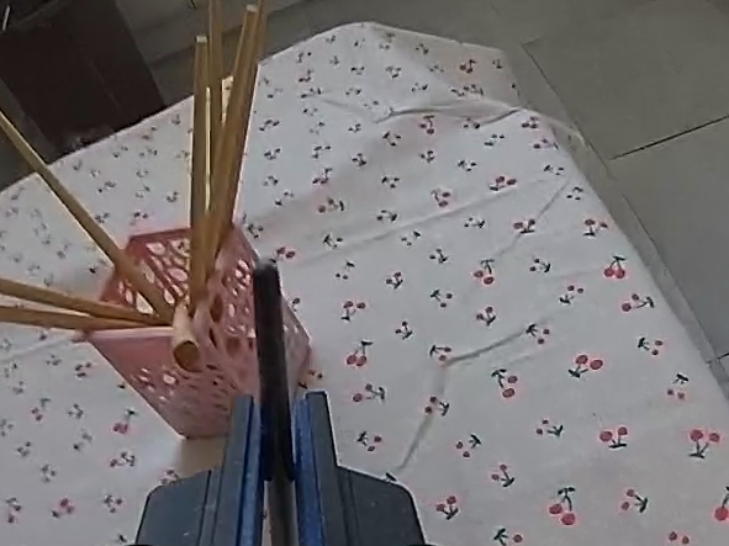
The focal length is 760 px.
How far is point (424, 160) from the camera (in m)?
0.52
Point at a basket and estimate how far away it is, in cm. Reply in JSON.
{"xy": [193, 402], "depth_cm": 39.4}
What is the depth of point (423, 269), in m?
0.45
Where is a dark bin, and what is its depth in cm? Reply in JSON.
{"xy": [56, 41], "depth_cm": 108.6}
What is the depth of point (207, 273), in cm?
35.5
